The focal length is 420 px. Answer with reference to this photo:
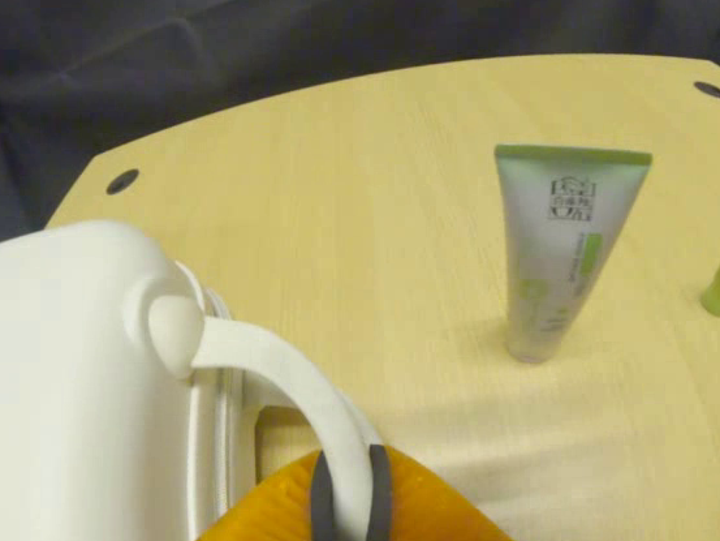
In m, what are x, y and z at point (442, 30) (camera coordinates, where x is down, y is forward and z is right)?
(-0.537, 0.685, 0.164)

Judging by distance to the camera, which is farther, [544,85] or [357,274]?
[544,85]

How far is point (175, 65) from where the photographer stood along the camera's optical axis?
28.75 inches

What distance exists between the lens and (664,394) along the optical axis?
0.198 m

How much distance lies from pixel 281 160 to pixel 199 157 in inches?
5.98

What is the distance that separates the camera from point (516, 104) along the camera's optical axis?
0.458m

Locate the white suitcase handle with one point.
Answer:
[288,386]

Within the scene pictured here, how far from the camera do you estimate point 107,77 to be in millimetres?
725

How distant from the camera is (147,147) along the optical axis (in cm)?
62.2

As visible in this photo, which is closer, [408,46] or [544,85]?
[544,85]

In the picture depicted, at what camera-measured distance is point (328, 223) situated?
0.364 m

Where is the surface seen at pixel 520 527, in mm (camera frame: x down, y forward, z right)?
(153, 169, 86)

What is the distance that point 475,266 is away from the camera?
0.963ft

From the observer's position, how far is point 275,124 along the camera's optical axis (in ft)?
1.797

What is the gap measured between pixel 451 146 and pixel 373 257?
0.184m

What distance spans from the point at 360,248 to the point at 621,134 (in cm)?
33.5

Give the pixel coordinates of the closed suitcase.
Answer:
(41, 450)

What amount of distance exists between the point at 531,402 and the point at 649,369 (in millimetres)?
85

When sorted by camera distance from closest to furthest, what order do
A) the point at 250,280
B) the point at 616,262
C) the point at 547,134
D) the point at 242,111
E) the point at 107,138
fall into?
1. the point at 616,262
2. the point at 250,280
3. the point at 547,134
4. the point at 242,111
5. the point at 107,138
